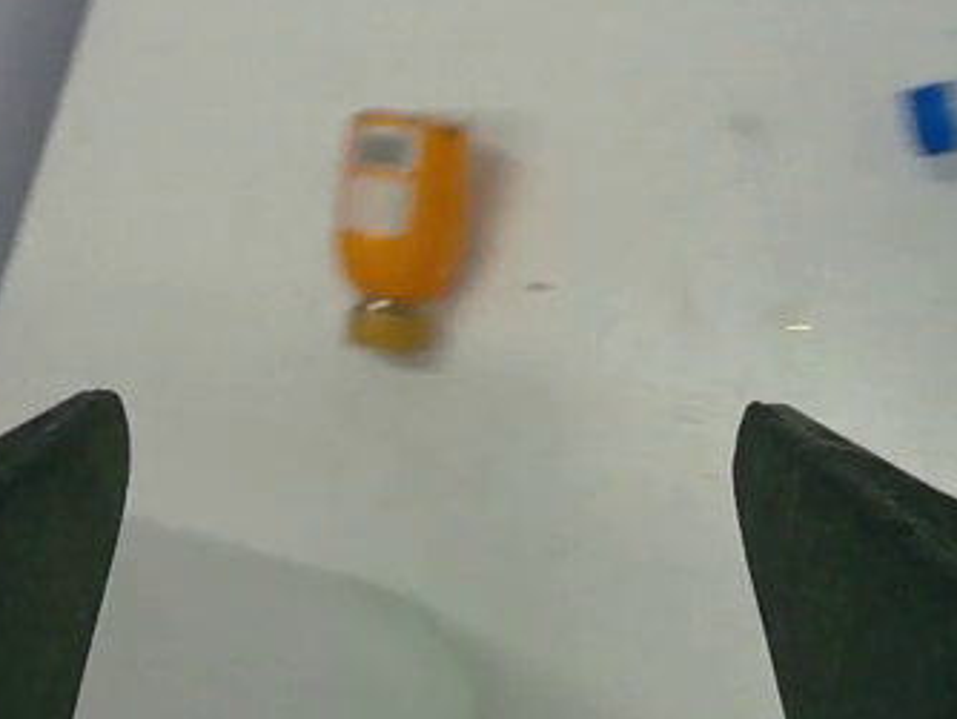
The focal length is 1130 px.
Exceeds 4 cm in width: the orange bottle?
yes
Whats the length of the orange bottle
12 cm
